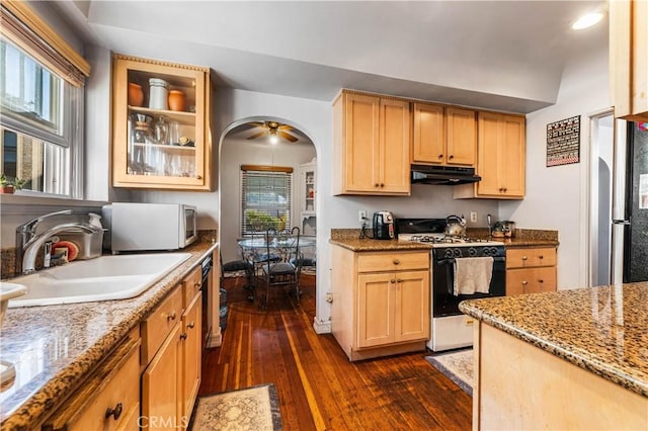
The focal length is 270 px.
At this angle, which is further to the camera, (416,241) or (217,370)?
(416,241)

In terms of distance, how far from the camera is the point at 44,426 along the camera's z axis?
1.44ft

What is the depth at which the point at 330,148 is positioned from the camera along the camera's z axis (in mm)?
2633

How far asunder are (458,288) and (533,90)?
6.48 ft

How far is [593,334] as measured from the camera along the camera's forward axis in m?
0.59

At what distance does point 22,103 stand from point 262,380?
2064 mm

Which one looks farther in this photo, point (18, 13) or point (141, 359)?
point (18, 13)

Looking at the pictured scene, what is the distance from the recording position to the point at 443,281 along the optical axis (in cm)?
224

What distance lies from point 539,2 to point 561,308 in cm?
195

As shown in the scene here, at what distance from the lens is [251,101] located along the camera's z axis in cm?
246

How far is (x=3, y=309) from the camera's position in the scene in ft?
1.71

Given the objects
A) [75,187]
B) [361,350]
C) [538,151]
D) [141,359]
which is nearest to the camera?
[141,359]

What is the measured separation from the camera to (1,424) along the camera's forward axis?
1.16 ft

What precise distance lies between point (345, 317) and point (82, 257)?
70.6 inches

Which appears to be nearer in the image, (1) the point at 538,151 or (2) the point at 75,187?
(2) the point at 75,187

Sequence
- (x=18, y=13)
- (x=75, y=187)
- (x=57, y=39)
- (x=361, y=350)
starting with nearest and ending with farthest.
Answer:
1. (x=18, y=13)
2. (x=57, y=39)
3. (x=75, y=187)
4. (x=361, y=350)

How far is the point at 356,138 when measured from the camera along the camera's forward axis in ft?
7.83

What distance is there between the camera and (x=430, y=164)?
2.61m

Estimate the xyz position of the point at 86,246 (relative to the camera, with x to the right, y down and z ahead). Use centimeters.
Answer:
(-134, 17, 153)

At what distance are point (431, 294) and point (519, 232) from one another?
1533mm

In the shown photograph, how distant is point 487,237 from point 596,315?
254 cm

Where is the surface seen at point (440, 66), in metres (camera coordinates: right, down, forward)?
(0.96, -1.23, 2.23)

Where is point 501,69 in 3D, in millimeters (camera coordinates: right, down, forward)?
(1557, -1282, 2377)
